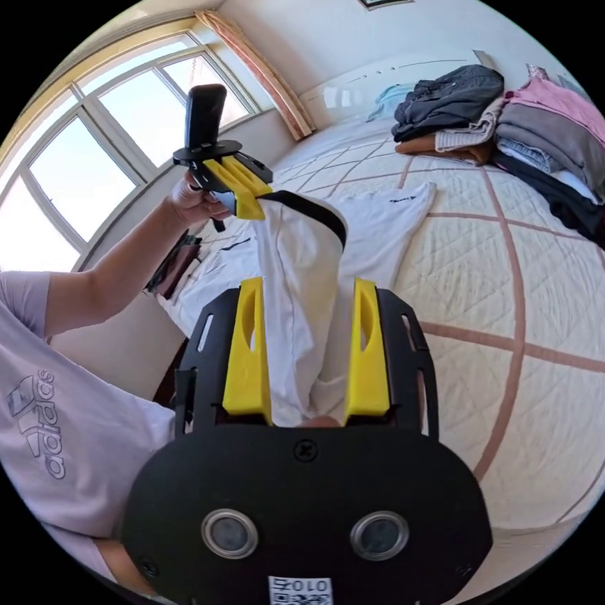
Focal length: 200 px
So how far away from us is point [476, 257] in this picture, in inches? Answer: 7 inches
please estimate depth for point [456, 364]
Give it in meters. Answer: 0.14 meters
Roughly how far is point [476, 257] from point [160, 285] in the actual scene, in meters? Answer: 0.99 meters
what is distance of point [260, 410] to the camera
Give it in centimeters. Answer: 6 centimeters
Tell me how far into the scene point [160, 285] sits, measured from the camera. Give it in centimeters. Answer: 72 centimeters
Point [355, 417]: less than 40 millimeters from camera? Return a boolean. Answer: false
